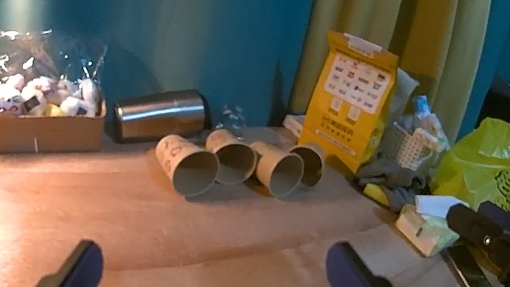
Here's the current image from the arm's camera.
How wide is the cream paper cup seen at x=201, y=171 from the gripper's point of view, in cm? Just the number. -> 6.7
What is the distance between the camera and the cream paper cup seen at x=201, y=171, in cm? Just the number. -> 45.3
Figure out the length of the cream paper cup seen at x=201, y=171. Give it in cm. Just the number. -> 9.7
